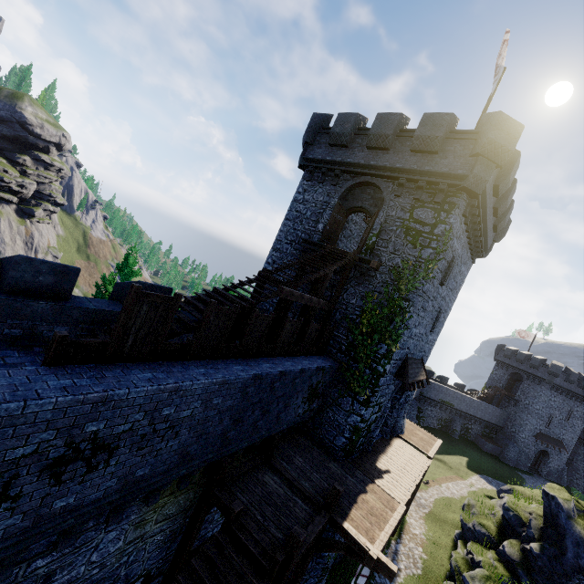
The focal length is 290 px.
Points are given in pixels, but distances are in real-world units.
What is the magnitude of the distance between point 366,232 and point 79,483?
1487 cm

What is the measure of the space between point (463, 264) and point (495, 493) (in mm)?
29456

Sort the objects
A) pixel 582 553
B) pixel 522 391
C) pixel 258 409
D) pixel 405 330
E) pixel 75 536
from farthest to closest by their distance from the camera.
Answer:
pixel 522 391, pixel 582 553, pixel 405 330, pixel 258 409, pixel 75 536

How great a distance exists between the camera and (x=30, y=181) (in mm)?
66750

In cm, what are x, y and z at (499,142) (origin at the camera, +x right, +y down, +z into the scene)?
(883, -634, 1241)

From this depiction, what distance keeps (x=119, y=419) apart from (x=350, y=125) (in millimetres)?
17378

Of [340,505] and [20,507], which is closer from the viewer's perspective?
[20,507]

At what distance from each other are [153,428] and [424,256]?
1275cm

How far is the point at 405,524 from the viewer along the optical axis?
20.8m

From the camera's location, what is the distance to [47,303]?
7.33 metres

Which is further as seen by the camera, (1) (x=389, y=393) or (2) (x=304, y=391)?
(1) (x=389, y=393)

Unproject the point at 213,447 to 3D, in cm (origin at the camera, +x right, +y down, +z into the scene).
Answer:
(-226, 445, 835)

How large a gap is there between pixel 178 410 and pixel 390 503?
10.8 metres

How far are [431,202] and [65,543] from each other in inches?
664

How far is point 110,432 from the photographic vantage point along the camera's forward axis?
212 inches

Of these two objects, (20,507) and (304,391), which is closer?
(20,507)

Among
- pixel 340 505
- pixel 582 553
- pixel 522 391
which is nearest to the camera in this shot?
pixel 340 505

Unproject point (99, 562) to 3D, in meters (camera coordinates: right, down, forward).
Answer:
(-4.73, 6.63, 7.16)

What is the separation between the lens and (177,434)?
6902 millimetres

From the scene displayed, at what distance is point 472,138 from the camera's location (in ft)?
43.1

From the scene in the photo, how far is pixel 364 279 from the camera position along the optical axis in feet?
49.9

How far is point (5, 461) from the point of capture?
4.15 m

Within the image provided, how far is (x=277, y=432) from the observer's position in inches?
471
